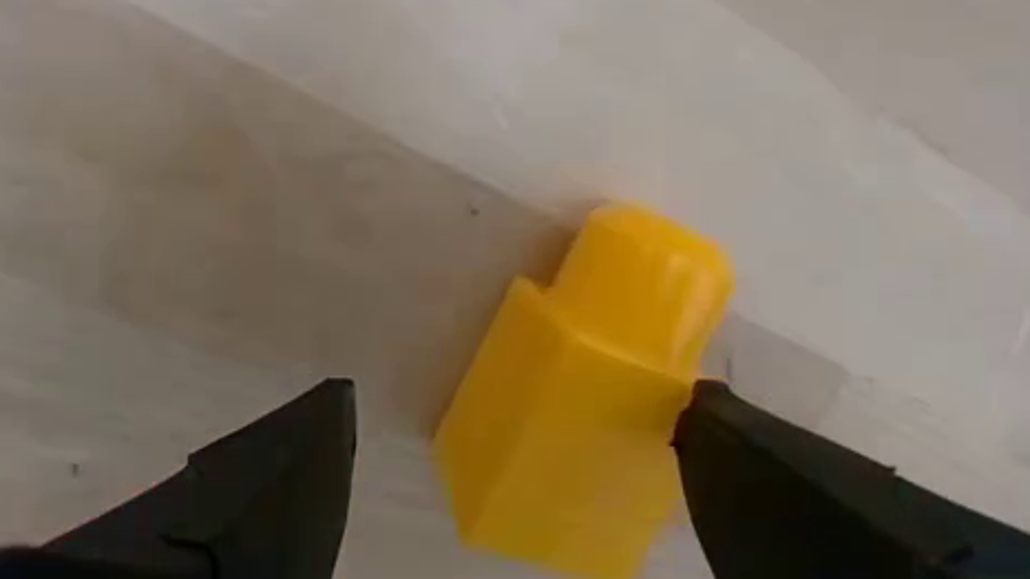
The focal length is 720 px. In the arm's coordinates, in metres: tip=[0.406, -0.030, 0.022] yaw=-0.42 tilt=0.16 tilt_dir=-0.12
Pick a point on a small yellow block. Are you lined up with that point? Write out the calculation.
Small yellow block: pixel (586, 394)
Where the gripper would land: (517, 388)
Gap right in the picture ≈ 0.011 m
Gap up in the picture ≈ 0.000 m
Picture right, in the arm's axes = (cos(yaw), sin(yaw)) = (cos(-0.42), sin(-0.42)) = (0.913, -0.408)
Picture up, in the arm's axes = (-sin(yaw), cos(yaw)) = (0.408, 0.913)
Move = gap right · picture right + gap up · picture up = 0.011 · (0.913, -0.408) + 0.000 · (0.408, 0.913) = (0.010, -0.004) m
Target = tip + move = (0.406, -0.030) + (0.010, -0.004) = (0.416, -0.034) m
Length of the move = √(0.010² + (-0.004)²) = 0.011 m
Lined up (within 0.02 m)? 0.011 < 0.02, so yes
